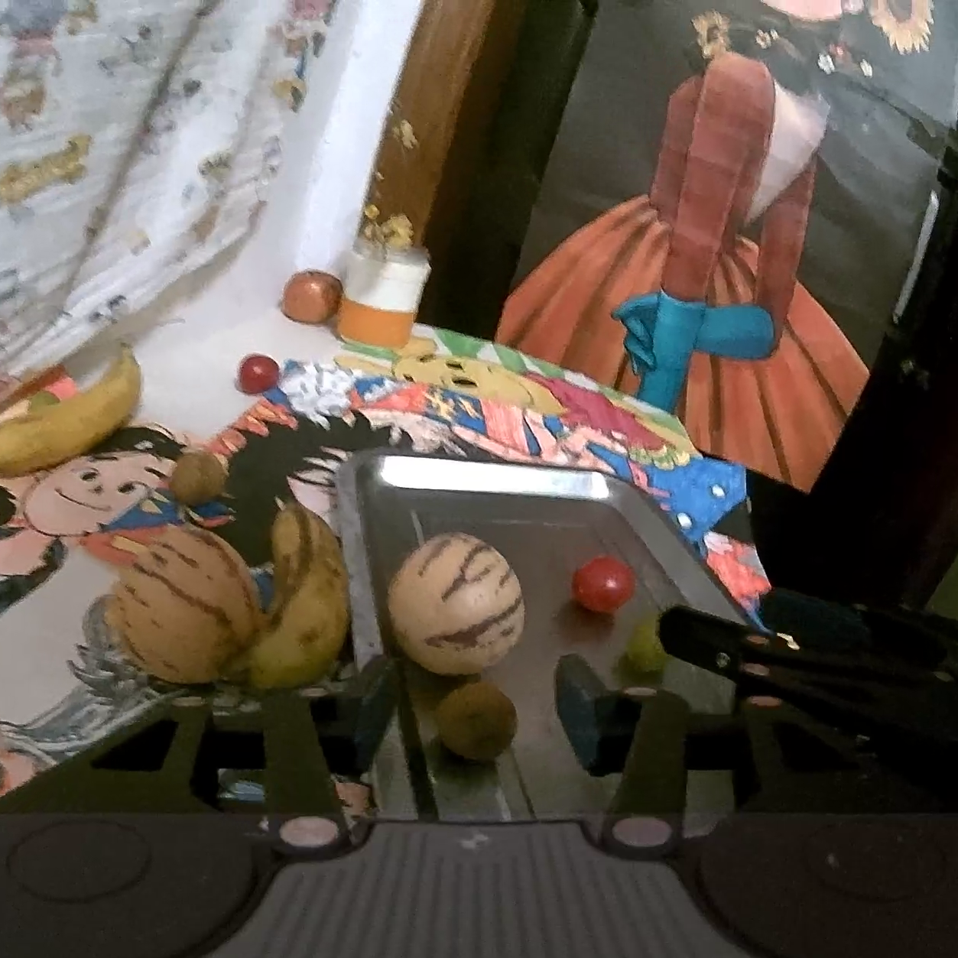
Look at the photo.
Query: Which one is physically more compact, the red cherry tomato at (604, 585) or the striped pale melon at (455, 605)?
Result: the red cherry tomato
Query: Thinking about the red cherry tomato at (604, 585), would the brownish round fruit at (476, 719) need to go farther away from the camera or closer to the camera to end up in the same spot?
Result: farther
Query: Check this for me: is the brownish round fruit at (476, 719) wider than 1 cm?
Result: yes
